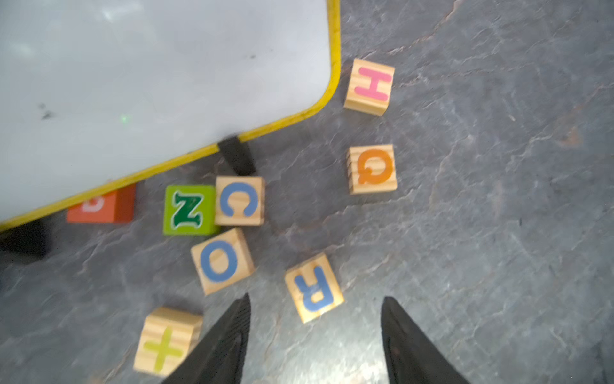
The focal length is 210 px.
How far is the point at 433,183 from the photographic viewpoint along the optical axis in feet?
0.523

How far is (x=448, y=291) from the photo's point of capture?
15.1cm

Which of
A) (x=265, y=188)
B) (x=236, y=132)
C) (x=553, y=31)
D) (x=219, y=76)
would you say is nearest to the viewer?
(x=219, y=76)

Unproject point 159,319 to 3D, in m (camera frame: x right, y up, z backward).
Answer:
(-0.092, -0.075, -0.132)

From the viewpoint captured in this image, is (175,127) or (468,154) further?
(468,154)

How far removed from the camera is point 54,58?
0.085m

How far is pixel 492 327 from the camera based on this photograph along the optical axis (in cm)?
14.9

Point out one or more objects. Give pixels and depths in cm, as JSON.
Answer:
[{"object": "plus-sign block", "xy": [168, 340], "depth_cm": 13.0}, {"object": "orange-red block", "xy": [102, 209], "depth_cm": 13.7}]

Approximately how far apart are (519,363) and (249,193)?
0.213 metres

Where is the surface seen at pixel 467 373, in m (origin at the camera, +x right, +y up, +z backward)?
(0.108, -0.117, -0.145)

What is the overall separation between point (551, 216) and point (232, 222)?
23.0 cm

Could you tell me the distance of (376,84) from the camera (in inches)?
5.99

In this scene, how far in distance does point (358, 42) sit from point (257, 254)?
171 mm

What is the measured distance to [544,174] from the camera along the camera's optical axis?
6.38 inches

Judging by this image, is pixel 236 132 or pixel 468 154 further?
pixel 468 154

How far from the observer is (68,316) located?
14.3cm

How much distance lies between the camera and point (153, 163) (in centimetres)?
13.1

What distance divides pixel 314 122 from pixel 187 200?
10.1cm
